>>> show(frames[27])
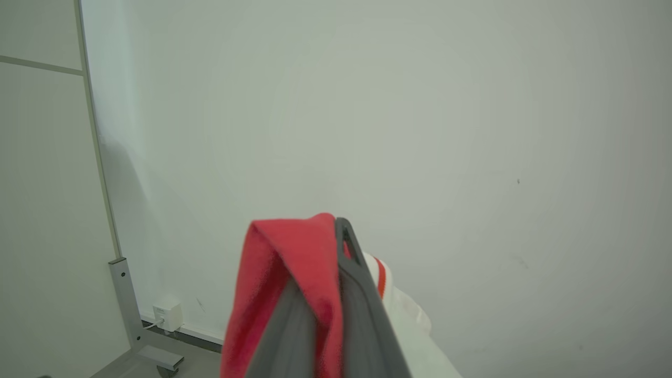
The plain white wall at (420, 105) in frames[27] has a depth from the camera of 507 millimetres.
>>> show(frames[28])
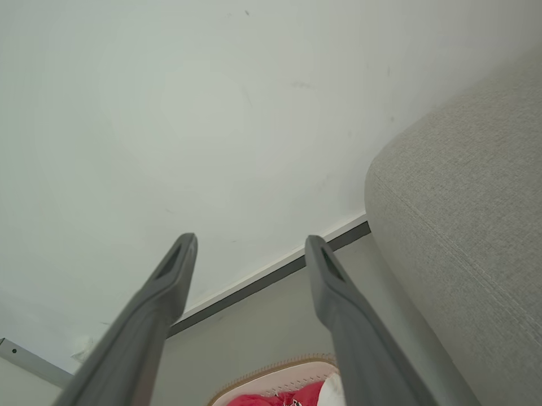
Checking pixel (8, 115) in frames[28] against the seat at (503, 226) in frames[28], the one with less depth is the seat at (503, 226) in frames[28].
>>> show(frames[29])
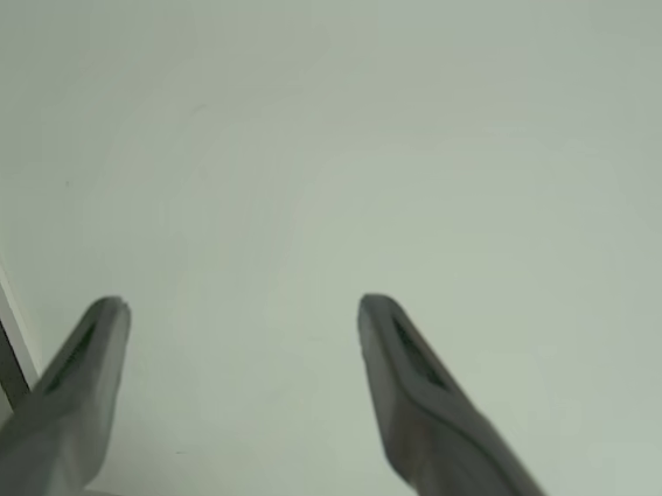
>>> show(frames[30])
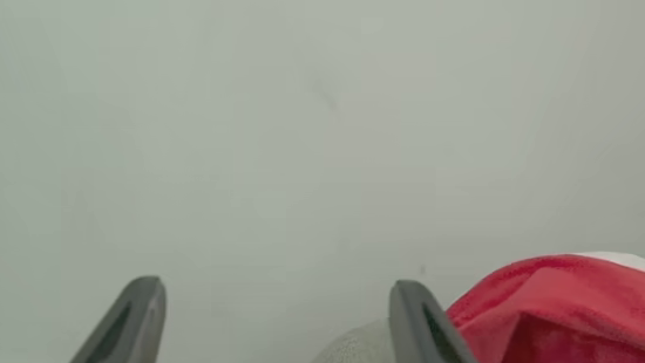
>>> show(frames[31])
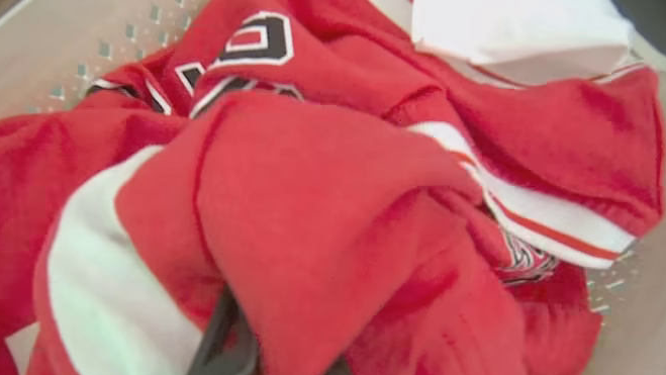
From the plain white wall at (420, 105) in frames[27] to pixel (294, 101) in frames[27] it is 282 millimetres.
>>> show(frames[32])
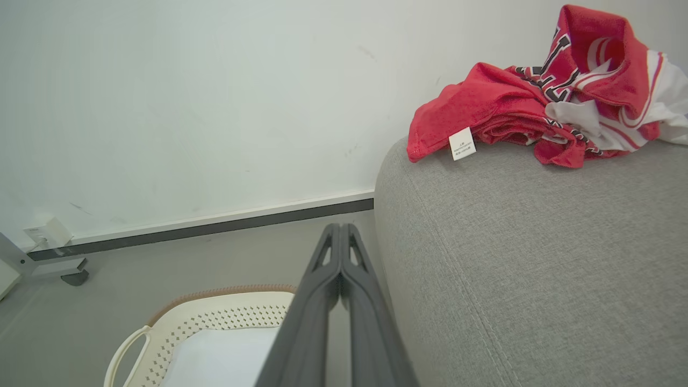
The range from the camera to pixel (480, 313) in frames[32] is 200 millimetres.
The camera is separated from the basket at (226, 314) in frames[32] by 502 millimetres.
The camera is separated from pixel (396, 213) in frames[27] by 572 millimetres.
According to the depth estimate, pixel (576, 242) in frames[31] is 166 millimetres from the camera.
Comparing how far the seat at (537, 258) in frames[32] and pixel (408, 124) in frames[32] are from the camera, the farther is pixel (408, 124) in frames[32].
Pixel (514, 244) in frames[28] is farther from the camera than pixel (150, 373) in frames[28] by 146 millimetres.
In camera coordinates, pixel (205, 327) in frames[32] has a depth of 515 millimetres.
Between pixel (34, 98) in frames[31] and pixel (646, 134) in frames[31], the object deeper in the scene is pixel (34, 98) in frames[31].
